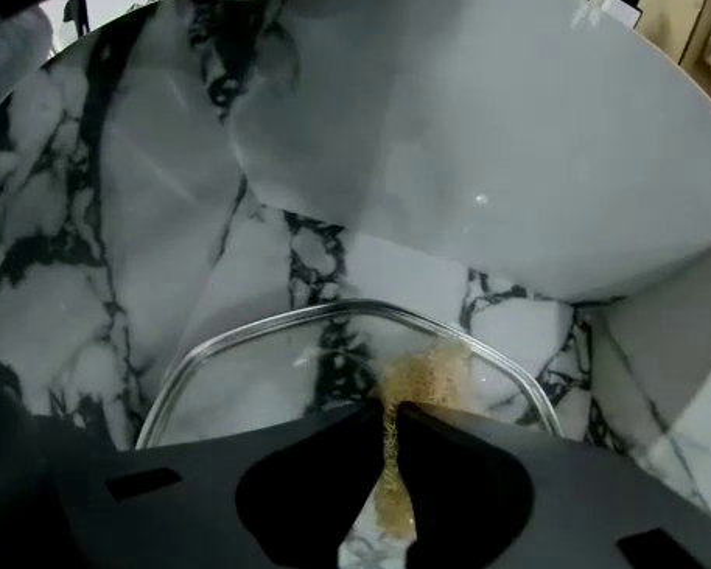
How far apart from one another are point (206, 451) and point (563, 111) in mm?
169

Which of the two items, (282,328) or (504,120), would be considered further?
(282,328)

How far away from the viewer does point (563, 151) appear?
0.070 m

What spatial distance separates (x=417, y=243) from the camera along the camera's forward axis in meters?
0.175

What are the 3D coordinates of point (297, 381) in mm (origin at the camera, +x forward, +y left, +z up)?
(143, 38, -61)

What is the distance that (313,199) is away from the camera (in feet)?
0.575

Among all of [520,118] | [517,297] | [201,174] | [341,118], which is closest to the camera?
[520,118]

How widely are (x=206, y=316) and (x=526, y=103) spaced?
223 millimetres

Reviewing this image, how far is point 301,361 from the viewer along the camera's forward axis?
14.9 centimetres

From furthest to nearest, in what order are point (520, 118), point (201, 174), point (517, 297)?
point (517, 297) > point (201, 174) > point (520, 118)

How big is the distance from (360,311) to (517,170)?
0.127m

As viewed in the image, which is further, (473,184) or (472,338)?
(472,338)

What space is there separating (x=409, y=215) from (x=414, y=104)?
7.5 centimetres

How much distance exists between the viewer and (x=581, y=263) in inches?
4.59

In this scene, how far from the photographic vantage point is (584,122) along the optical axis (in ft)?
0.181

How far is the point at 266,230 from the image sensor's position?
0.192 m

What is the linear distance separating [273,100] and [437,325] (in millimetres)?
172

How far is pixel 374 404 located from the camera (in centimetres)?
10.3

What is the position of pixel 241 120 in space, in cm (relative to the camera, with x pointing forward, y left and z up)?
(12.7, 7.4, 10.2)

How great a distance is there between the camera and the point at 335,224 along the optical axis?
0.632ft

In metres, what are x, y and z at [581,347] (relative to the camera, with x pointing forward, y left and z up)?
(0.140, -0.188, -0.054)

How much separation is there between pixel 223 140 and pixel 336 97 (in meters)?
0.095

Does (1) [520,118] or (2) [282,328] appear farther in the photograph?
(2) [282,328]
